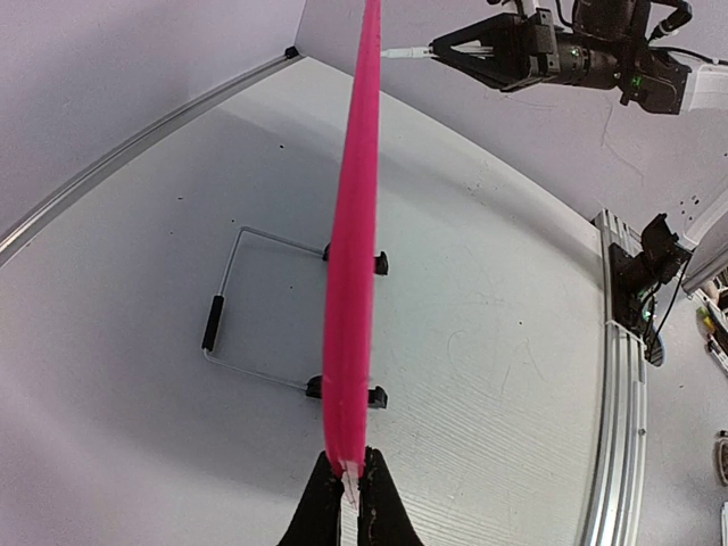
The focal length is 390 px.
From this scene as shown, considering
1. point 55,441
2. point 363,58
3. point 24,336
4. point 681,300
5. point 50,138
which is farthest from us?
point 681,300

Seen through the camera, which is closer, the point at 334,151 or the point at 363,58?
the point at 363,58

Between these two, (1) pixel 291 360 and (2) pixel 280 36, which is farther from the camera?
(2) pixel 280 36

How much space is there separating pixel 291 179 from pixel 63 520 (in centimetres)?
45.9

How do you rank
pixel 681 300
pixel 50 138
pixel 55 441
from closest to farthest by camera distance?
1. pixel 55 441
2. pixel 50 138
3. pixel 681 300

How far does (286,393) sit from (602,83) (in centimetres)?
43.4

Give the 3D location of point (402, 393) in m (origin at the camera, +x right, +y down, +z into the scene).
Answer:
(0.047, 0.125, 0.367)

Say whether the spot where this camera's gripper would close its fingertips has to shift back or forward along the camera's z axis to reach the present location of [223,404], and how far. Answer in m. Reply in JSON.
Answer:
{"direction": "forward", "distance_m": 0.216}

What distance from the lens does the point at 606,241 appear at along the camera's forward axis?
25.68 inches

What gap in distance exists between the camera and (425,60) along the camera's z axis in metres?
0.67

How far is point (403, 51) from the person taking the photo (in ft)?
1.00

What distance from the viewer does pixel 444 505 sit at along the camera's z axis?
1.013 ft

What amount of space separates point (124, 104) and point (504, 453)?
628 millimetres

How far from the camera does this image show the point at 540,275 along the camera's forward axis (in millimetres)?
539

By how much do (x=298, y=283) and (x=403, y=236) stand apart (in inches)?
6.36

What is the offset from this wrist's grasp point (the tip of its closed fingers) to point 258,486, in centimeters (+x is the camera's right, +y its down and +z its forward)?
(-7.9, 13.0, 18.5)

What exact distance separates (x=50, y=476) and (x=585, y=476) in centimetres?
55.5

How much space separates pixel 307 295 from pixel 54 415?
0.917ft

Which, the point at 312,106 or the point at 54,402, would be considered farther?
the point at 312,106

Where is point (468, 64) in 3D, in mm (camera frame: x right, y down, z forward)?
(101, -180, 304)

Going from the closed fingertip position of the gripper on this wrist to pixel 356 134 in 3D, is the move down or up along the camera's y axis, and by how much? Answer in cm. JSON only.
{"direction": "up", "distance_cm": 7.5}

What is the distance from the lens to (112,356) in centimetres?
29.8

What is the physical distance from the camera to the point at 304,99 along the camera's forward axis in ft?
2.04

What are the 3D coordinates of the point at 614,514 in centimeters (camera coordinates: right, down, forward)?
(31.7, 30.3, 33.0)

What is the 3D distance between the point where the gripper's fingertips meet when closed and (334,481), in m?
0.02

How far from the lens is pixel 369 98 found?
0.07 meters

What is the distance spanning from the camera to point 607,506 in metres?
0.34
